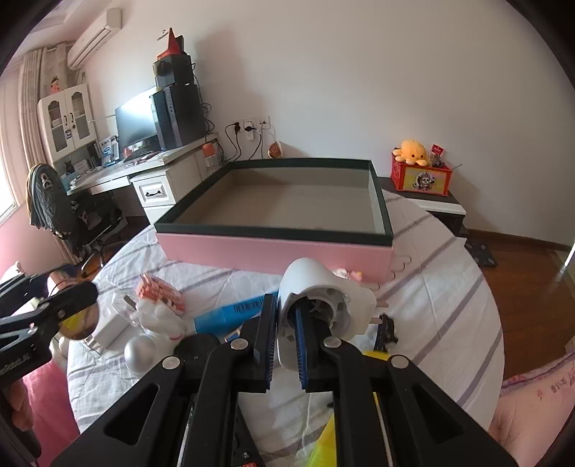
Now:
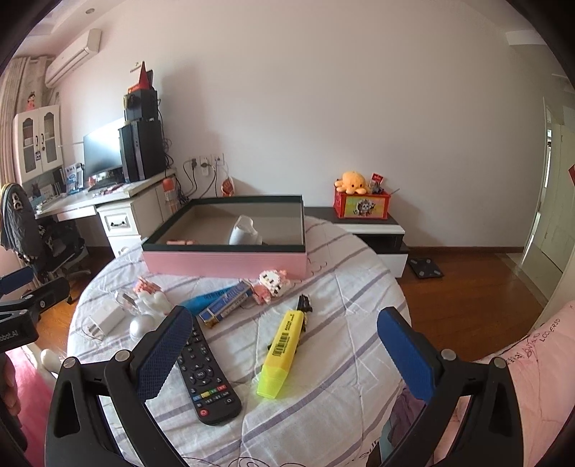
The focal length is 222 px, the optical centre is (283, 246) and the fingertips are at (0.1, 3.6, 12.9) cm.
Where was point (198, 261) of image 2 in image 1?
[230, 248]
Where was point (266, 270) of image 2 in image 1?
[330, 269]
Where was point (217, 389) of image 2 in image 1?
[242, 466]
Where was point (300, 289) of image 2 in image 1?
[379, 301]
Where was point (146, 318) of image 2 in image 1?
[142, 344]
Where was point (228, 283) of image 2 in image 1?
[272, 284]
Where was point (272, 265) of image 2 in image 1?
[340, 261]
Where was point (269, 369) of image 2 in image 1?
[326, 450]
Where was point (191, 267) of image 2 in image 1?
[220, 256]
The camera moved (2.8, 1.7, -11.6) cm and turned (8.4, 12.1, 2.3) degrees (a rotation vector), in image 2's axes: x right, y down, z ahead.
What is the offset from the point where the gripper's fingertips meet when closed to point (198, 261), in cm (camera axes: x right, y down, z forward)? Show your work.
In image 1: (230, 248)
Lens distortion: small
With the camera's turn undone = (230, 248) rotated by (-8.4, -12.1, -2.3) degrees = (177, 286)
Disparity in y = 286 − 261 = 25 px
Pixels from centre = 286 − 246 = 40 px
Depth = (focal length × move down − pixels from centre × move ahead) ÷ disparity = (222 × 1.7 − 40 × (-11.6)) ÷ 25 = (377.4 − (-464)) ÷ 25 = 841.4 ÷ 25 = 33.7 cm
Right of the camera ≈ -13.5 cm
Down from the camera ≈ 2.4 cm
From the fingertips = (right, down, depth) − fingertips = (-13.5, 2.4, 33.7) − (0.1, 3.6, 12.9) = (-13.6, -1.2, 20.8) cm
Between the fingers? no
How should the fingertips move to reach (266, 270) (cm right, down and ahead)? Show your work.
In image 1: (330, 269)
Lens distortion: small
With the camera's turn undone = (330, 269) rotated by (-8.4, -12.1, -2.3) degrees = (284, 301)
Disparity in y = 301 − 270 = 31 px
Pixels from centre = 301 − 246 = 55 px
Depth = (focal length × move down − pixels from centre × move ahead) ÷ disparity = (222 × 1.7 − 55 × (-11.6)) ÷ 31 = (377.4 − (-638)) ÷ 31 = 1015.4 ÷ 31 = 32.8 cm
Right of the camera = (x − centre x) × depth ÷ focal length = (266 − 283) × 32.8 ÷ 222 = -2.5 cm
Down from the camera = (y − centre y) × depth ÷ focal length = (270 − 246) × 32.8 ÷ 222 = 3.5 cm
From the fingertips = (right, down, depth) − fingertips = (-2.5, 3.5, 32.8) − (0.1, 3.6, 12.9) = (-2.6, -0.1, 19.9) cm
Between the fingers? no
